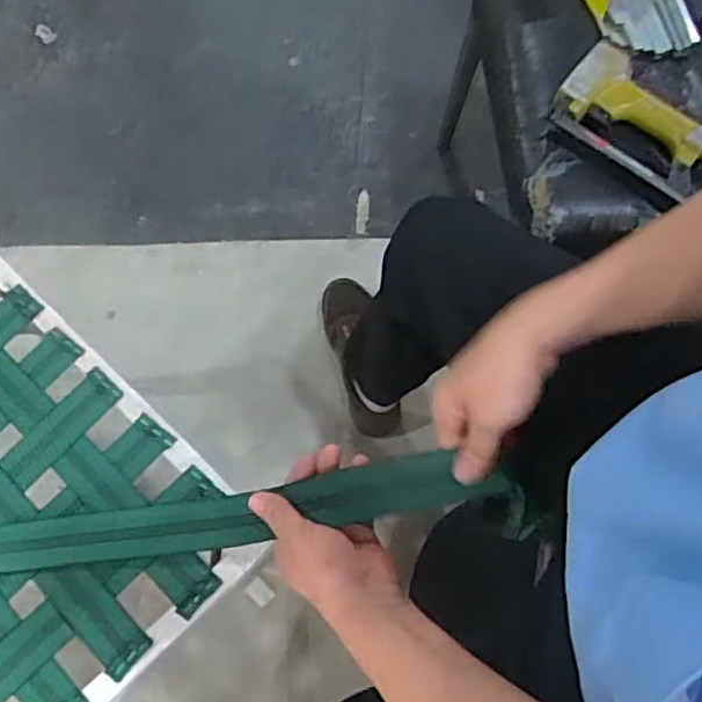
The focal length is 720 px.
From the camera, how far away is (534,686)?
99.7cm

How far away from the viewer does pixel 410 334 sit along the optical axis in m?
0.751

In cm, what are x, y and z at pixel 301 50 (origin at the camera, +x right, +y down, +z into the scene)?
(-10.1, -61.4, 145.4)

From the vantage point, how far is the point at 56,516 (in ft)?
2.286

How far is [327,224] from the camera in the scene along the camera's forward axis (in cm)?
131.4

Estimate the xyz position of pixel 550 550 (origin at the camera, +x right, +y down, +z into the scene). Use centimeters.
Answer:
(16.0, 16.0, 57.5)

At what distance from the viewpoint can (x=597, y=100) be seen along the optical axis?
0.777 meters

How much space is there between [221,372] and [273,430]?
0.436ft

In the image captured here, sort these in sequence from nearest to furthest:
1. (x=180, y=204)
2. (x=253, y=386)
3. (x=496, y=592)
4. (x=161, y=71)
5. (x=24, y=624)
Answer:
(x=24, y=624) < (x=496, y=592) < (x=253, y=386) < (x=180, y=204) < (x=161, y=71)

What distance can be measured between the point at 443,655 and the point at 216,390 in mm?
765

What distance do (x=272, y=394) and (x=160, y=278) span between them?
0.303m

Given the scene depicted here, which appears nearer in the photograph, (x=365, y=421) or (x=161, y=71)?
(x=365, y=421)

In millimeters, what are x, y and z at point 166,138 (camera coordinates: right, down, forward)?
(-360, -415, 1390)

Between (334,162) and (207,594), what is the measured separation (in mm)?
913

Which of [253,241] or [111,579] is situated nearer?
[111,579]

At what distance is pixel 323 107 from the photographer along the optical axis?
1413 millimetres

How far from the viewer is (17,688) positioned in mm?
646

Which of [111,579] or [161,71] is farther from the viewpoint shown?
[161,71]

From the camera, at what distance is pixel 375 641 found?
50.9 centimetres

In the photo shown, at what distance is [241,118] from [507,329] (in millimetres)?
1050

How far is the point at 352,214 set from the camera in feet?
4.297

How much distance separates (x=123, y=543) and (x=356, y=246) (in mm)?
731

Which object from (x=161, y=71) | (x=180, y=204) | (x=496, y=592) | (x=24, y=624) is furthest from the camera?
(x=161, y=71)
